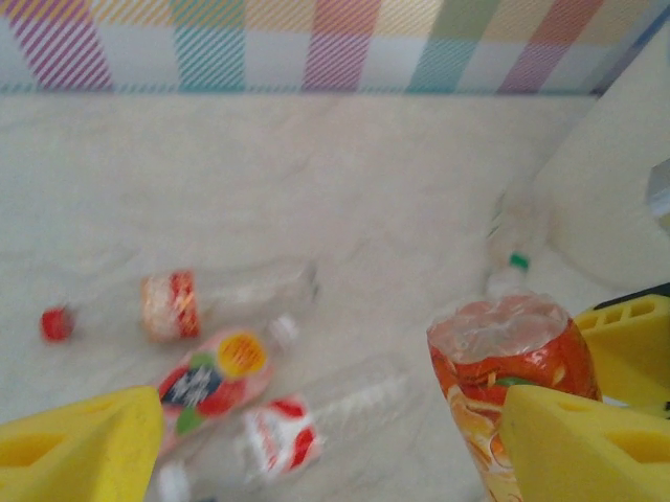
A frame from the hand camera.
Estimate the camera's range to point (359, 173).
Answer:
I'd estimate 547 mm.
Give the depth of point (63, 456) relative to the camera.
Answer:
61 mm, roughly.
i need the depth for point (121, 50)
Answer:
513 mm, roughly.
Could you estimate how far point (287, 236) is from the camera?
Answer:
479 mm from the camera.
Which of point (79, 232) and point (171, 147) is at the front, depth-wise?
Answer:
Point (79, 232) is nearer.
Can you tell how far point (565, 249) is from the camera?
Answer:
Roughly 534 mm.
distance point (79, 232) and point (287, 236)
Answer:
Around 222 mm, point to point.
